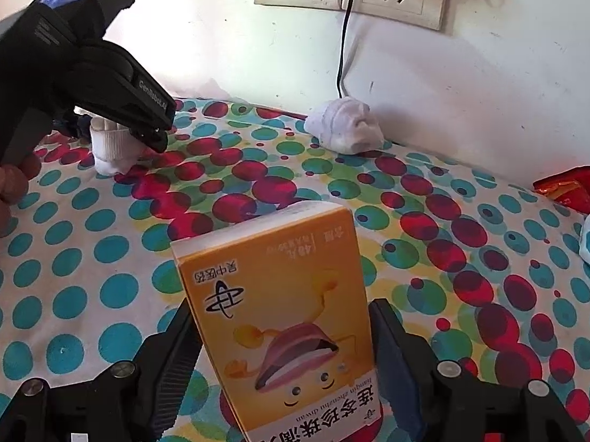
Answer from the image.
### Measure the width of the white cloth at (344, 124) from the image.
0.06 metres or so.

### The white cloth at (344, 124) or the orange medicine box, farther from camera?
Farther: the white cloth

